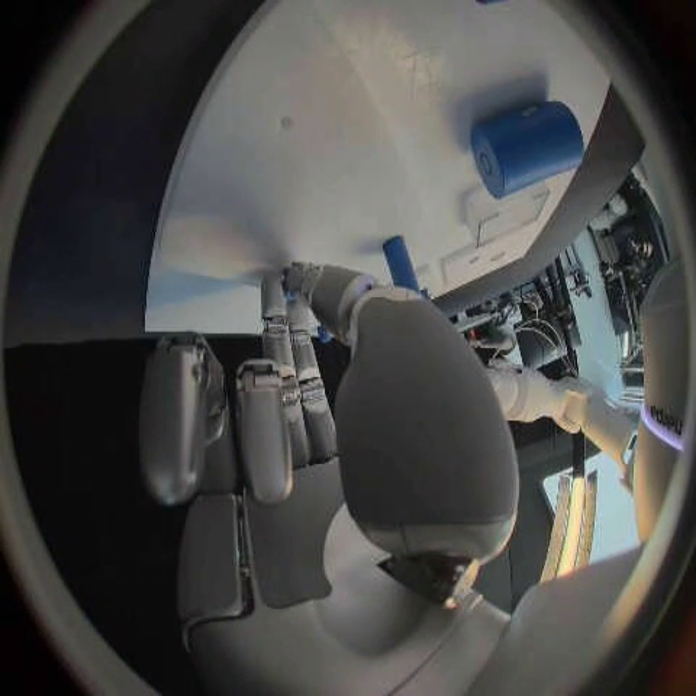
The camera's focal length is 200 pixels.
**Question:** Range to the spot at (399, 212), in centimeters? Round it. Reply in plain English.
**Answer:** Along the camera's viewing axis, the spot at (399, 212) is 12 cm out.

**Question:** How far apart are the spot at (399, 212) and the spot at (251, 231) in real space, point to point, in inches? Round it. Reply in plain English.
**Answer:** The real-world distance between the spot at (399, 212) and the spot at (251, 231) is approximately 4 in.

